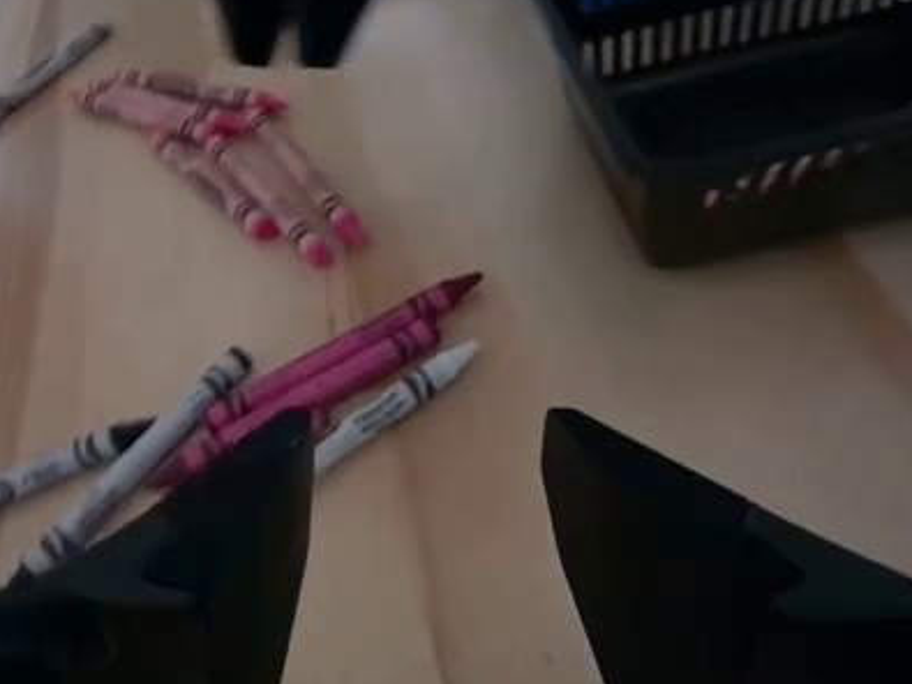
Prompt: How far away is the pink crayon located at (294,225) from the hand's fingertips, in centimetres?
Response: 16 cm, roughly.

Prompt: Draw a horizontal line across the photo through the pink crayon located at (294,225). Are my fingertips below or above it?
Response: In the photo, the fingertips are below the pink crayon located at (294,225).

